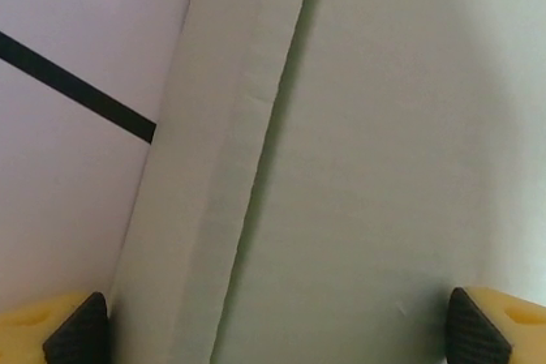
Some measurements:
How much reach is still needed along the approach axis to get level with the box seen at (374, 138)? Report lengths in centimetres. Roughly 0.6 centimetres.
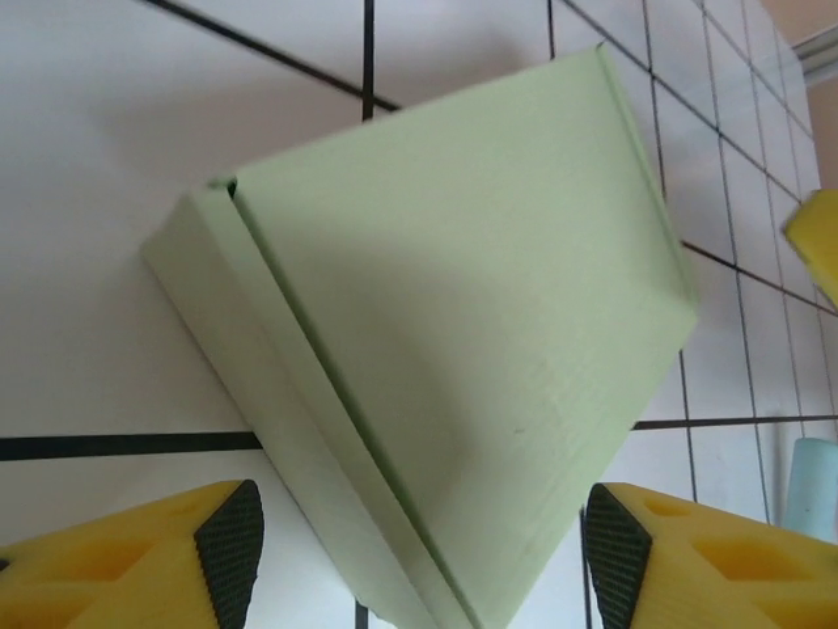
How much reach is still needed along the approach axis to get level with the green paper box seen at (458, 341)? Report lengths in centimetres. Roughly 2.7 centimetres.
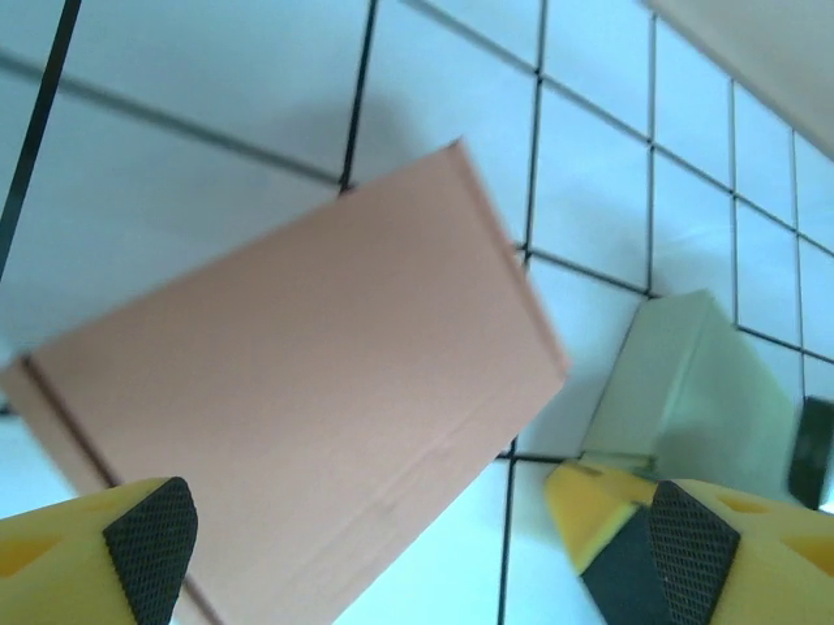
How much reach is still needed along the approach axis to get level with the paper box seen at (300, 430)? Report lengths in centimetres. Roughly 5.0 centimetres.
